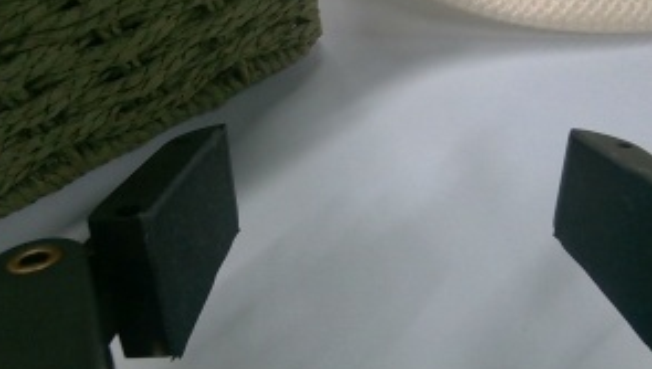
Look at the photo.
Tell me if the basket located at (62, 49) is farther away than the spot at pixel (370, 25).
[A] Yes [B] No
B
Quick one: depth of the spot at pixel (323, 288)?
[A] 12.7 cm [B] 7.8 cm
A
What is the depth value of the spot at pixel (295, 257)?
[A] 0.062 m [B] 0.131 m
B
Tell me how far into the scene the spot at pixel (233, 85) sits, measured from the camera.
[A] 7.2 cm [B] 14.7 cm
B
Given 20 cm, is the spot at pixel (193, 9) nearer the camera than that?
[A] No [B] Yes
B
